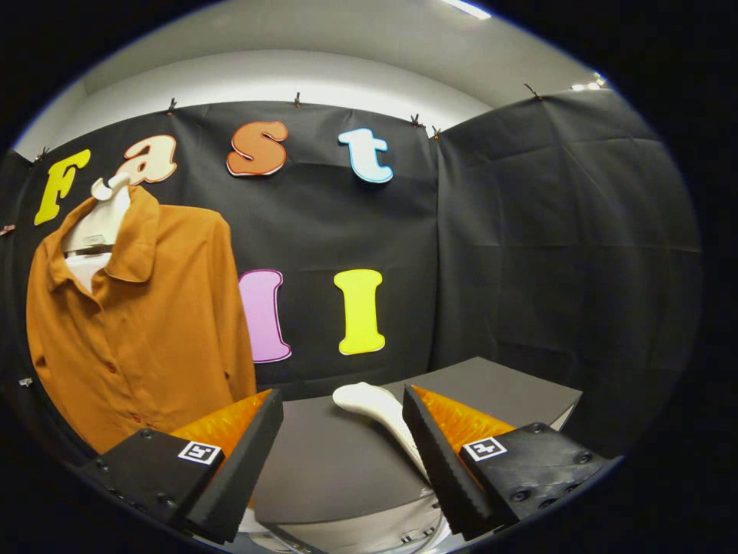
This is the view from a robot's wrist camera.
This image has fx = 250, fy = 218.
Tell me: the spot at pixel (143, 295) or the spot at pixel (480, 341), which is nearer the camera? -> It looks like the spot at pixel (143, 295) is nearer.
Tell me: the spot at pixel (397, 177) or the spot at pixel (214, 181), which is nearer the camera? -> It looks like the spot at pixel (214, 181) is nearer.
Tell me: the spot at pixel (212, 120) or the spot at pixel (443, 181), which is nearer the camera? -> It looks like the spot at pixel (212, 120) is nearer.
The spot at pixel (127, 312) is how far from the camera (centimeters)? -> 21.0 cm or so.
